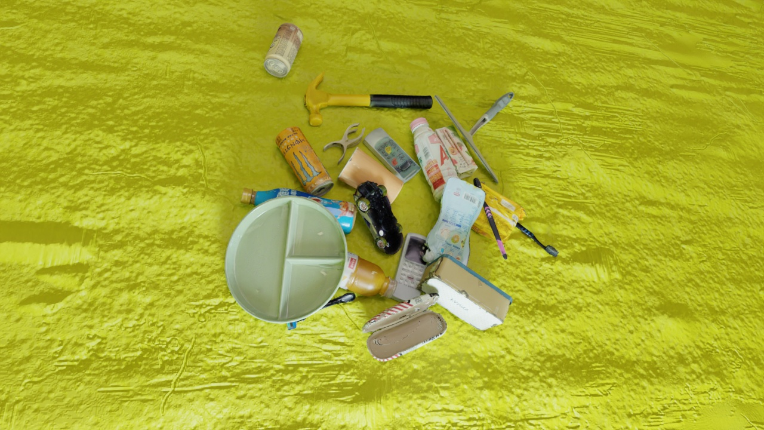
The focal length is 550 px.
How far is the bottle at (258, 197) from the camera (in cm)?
105.6
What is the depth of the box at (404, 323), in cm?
101.1
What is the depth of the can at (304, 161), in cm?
110.8
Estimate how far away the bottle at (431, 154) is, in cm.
120.1
